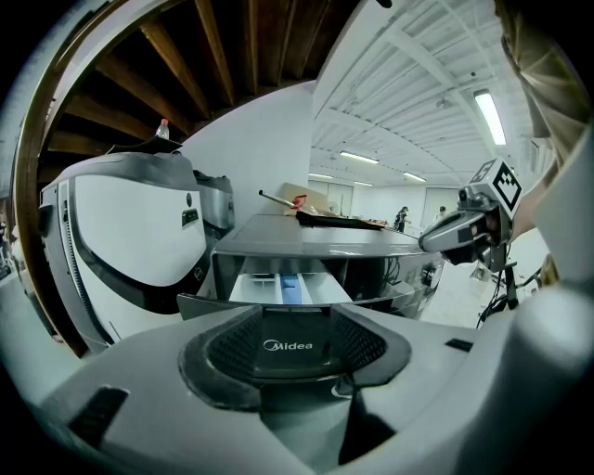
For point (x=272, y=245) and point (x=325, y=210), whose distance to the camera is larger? Point (x=325, y=210), by depth.
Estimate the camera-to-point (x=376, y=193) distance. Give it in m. Depth: 5.16 m.
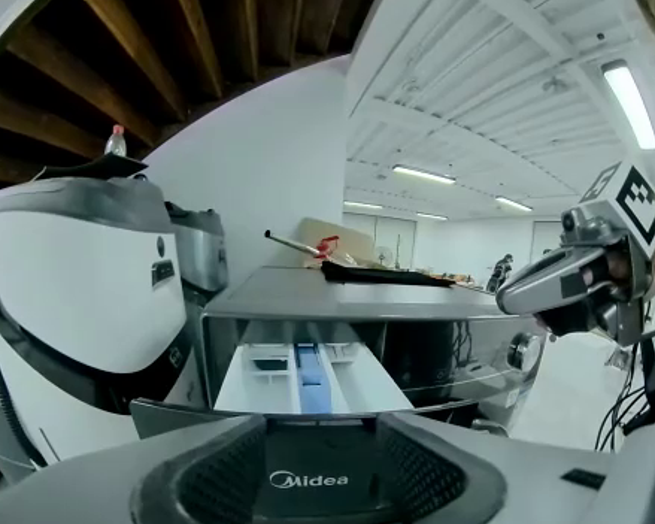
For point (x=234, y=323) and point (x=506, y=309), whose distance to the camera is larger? Point (x=234, y=323), by depth.
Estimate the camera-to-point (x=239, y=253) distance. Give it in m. Depth: 1.54 m.
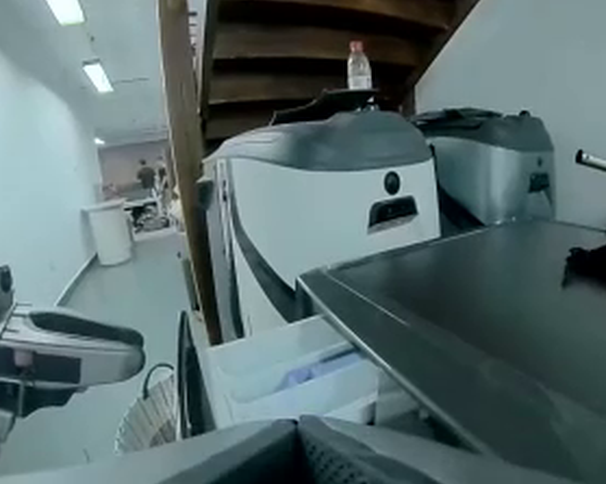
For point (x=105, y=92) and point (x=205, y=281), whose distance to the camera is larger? Point (x=105, y=92), by depth.
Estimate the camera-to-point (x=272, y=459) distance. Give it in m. Depth: 0.09 m.
